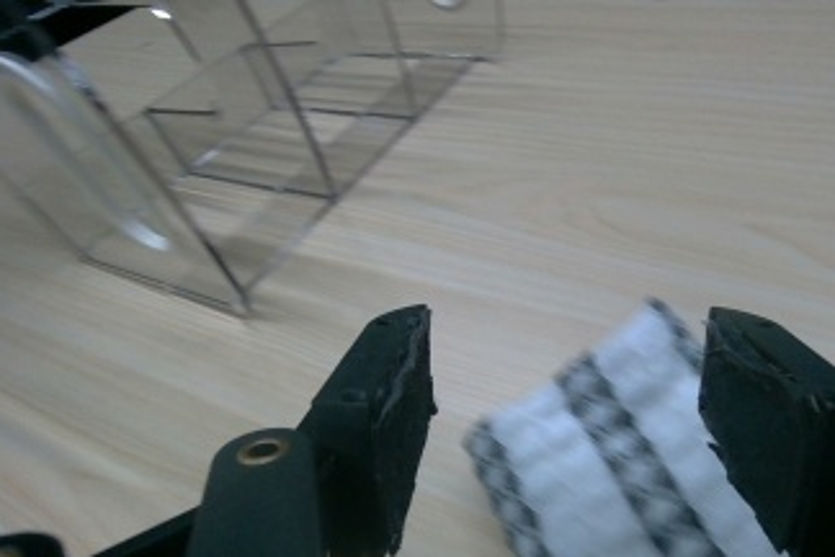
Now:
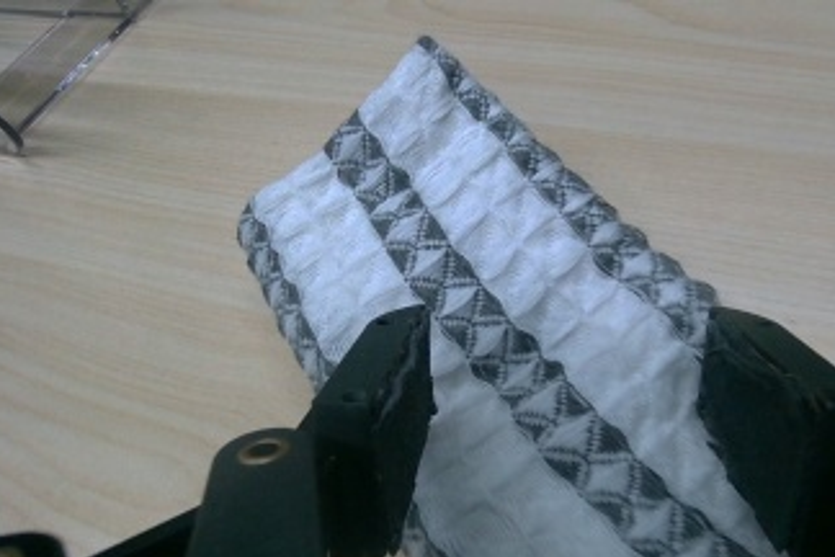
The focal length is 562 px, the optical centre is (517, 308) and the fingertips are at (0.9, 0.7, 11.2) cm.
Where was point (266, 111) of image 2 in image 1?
[459, 304]
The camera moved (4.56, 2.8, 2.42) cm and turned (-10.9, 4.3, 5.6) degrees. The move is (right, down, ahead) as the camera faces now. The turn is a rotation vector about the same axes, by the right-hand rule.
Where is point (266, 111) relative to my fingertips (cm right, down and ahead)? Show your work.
In image 1: (459, 304)
Lens distortion: small
With the camera's turn undone = (459, 304) rotated by (10.9, -4.3, -5.6) degrees = (409, 203)
Parallax in x = 409 - 266 = 143 px
Pixels from centre = 409 - 517 = -108 px
Depth = (focal length * move right - pixels from centre * move ahead) / parallax = (562 * 4.56 - (-108) * 2.42) / 143 = (2562.72 - (-261.36)) / 143 = 2824.08 / 143 = 19.7 cm
Right of the camera = (x - centre x) * depth / focal length = (266 - 517) * 19.7 / 562 = -8.8 cm
Down from the camera = (y - centre y) * depth / focal length = (111 - 308) * 19.7 / 562 = -6.9 cm
From the fingertips = (right, down, depth) - fingertips = (-8.8, -6.9, 19.7) - (0.9, 0.7, 11.2) = (-9.7, -7.6, 8.5) cm
Between the fingers? no
